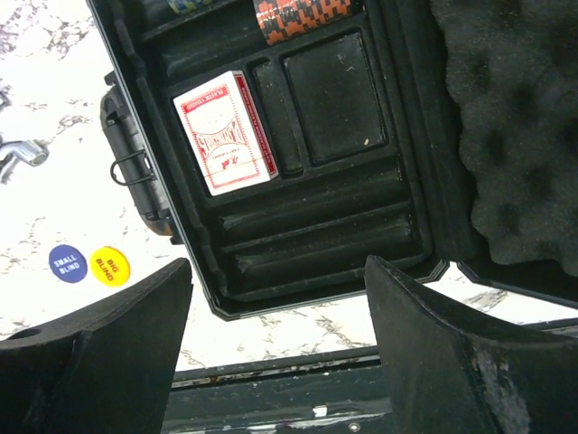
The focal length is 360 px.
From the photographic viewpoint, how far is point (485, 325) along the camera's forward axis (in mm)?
74

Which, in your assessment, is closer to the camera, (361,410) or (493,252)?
(493,252)

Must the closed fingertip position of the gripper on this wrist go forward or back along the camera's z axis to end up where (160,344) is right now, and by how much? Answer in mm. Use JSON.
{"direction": "back", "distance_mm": 37}

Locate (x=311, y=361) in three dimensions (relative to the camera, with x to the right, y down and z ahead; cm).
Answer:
(2.2, 15.8, 39.5)

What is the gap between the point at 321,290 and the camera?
321 mm

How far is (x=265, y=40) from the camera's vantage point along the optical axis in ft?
0.956

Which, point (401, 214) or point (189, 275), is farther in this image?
point (401, 214)

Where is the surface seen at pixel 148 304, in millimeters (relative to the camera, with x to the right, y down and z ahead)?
(-42, 25, 104)

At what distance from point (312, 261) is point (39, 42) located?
335 millimetres

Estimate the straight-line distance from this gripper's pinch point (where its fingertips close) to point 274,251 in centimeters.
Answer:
19.4

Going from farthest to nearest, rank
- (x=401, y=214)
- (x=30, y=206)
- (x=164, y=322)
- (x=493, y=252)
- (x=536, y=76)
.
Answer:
(x=30, y=206) → (x=401, y=214) → (x=493, y=252) → (x=536, y=76) → (x=164, y=322)

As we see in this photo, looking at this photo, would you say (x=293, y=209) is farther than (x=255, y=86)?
Yes

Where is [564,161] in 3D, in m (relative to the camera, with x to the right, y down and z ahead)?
(0.158, -0.034, 0.202)

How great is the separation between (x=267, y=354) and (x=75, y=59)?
362mm

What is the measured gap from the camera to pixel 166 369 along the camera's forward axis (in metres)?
0.118

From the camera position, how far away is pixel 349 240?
32.7 centimetres

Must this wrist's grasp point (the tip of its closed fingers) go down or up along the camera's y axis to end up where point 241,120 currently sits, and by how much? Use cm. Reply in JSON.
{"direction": "up", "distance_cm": 9.9}

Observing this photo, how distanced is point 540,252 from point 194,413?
0.427m

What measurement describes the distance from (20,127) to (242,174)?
0.256 m

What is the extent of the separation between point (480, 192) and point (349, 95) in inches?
5.09

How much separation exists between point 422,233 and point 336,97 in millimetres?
135

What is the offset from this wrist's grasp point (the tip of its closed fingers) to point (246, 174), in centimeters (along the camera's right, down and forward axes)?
(-3.3, -5.7, 15.2)

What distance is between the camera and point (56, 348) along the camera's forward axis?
0.064m

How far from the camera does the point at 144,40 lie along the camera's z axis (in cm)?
29.1

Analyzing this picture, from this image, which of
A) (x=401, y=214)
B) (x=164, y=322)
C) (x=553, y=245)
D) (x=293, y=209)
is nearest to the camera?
(x=164, y=322)

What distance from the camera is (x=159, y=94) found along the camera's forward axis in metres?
0.300

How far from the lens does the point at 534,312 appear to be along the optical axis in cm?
33.5
